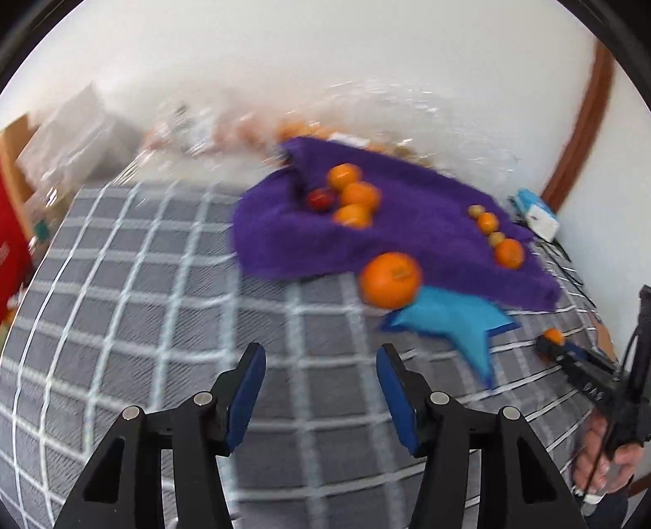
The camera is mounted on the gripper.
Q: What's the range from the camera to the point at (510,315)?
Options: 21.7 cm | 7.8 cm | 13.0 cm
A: 21.7 cm
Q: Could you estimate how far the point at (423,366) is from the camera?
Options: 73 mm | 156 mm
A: 156 mm
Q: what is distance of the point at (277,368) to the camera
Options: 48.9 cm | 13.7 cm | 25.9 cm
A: 13.7 cm
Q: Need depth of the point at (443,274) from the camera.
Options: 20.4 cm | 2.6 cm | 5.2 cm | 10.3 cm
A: 20.4 cm
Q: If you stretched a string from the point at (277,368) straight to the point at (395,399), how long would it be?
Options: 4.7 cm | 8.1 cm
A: 8.1 cm
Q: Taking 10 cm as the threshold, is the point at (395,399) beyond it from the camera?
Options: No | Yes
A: No
